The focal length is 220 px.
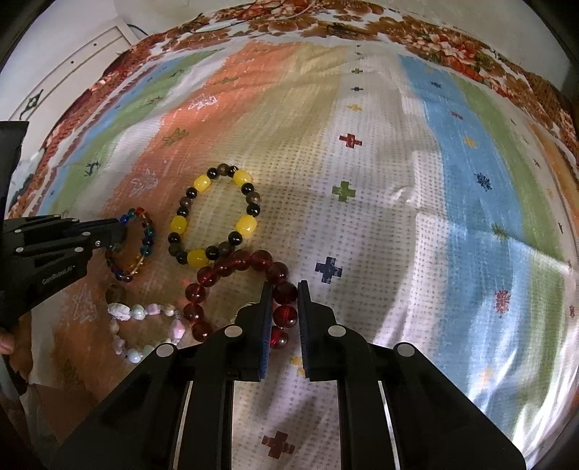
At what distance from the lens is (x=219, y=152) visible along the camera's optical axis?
0.613 feet

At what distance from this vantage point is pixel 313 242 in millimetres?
140

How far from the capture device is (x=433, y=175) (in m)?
0.152

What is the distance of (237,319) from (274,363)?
0.162ft

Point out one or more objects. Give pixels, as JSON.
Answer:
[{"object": "red bracelet", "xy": [232, 269]}]

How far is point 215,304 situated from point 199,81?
1.149ft

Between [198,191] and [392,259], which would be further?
[198,191]

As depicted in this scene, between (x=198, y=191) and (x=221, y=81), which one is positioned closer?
(x=198, y=191)

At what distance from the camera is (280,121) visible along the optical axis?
0.653ft

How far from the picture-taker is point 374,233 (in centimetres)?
13.8

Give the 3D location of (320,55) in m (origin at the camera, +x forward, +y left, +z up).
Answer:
(0.282, -0.053, 0.309)

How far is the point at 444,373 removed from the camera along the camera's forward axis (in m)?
0.095

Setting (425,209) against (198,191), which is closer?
(425,209)

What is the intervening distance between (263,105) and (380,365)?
255mm

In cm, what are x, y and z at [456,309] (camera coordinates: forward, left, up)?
(11.0, -11.1, -4.8)

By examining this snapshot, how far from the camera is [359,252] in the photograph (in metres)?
0.134

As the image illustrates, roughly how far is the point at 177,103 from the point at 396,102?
0.962ft

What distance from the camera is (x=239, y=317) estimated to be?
85 millimetres
